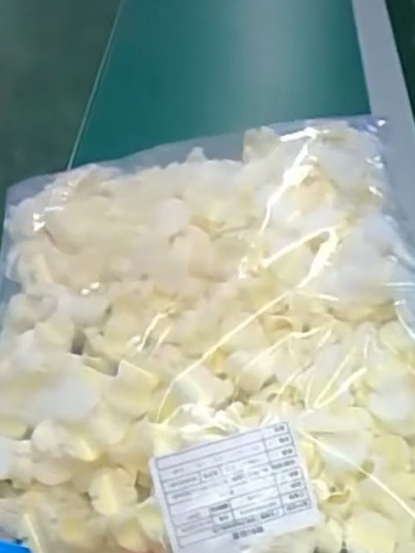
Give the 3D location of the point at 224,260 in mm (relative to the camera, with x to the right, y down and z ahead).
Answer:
(11, -10, 444)

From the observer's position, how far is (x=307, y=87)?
4.776ft

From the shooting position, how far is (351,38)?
124.5cm

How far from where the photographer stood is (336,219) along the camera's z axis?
0.435 metres

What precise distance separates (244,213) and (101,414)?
179mm

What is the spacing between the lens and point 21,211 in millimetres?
553

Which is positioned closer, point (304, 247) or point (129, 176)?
point (304, 247)

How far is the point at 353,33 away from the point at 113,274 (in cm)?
91.2

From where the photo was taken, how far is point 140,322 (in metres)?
0.456

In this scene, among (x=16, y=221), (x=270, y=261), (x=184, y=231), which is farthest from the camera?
(x=16, y=221)

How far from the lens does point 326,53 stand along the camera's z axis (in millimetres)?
1351

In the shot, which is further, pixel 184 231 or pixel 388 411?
pixel 184 231

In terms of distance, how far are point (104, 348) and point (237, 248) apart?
11.1 centimetres

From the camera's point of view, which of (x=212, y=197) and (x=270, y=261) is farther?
(x=212, y=197)

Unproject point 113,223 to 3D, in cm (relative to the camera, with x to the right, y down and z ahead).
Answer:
(-6.7, -3.6, 49.4)

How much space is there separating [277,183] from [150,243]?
0.321 feet

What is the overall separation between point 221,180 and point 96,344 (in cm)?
15.1

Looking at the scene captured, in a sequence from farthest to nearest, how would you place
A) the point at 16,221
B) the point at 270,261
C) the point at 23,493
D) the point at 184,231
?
the point at 16,221, the point at 184,231, the point at 270,261, the point at 23,493

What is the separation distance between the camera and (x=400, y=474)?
367mm

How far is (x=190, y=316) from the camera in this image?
0.434 m

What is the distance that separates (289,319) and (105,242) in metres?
0.154

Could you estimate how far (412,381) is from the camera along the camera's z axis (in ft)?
1.251

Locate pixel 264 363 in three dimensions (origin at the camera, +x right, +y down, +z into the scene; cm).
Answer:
(3.4, 5.3, 40.3)
